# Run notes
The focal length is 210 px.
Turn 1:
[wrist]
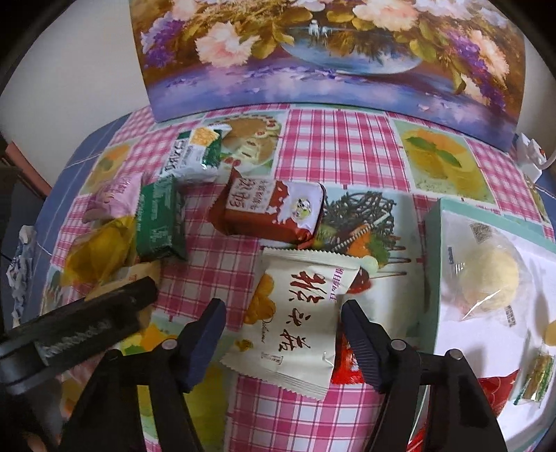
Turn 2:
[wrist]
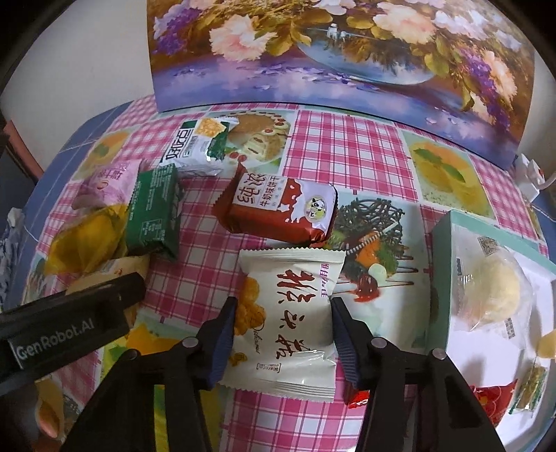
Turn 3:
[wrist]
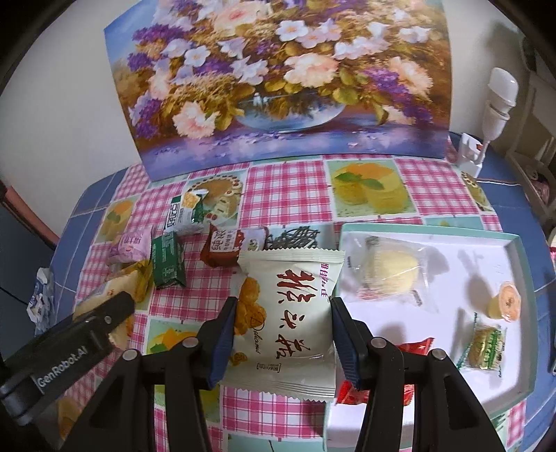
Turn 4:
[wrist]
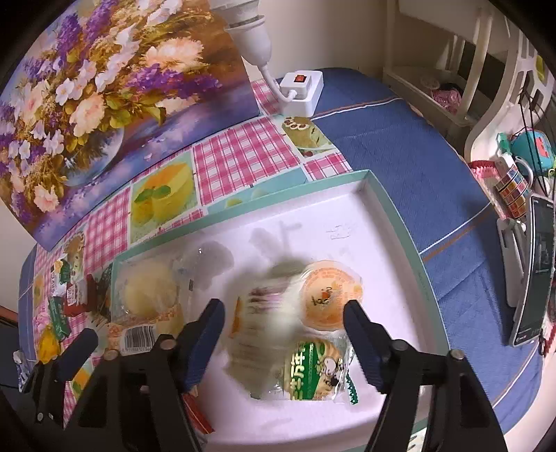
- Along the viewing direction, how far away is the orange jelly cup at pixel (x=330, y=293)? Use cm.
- It's about 13.9 cm away.
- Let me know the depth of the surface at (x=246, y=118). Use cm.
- Looks like 28.2 cm.
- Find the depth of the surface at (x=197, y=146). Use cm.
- I'd estimate 28.2 cm.
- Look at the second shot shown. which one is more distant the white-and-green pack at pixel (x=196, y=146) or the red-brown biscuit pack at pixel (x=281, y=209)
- I'd go with the white-and-green pack.
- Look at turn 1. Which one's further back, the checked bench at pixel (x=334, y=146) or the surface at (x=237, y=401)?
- The checked bench at pixel (x=334, y=146) is the more distant one.
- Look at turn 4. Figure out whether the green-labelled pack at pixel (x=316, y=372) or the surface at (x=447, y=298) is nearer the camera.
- The green-labelled pack at pixel (x=316, y=372) is nearer.
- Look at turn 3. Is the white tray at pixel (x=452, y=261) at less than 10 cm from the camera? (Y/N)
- N
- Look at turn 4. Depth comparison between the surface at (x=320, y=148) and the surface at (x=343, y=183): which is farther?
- The surface at (x=320, y=148), by depth.
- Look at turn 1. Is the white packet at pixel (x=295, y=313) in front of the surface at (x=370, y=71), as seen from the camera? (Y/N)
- Y
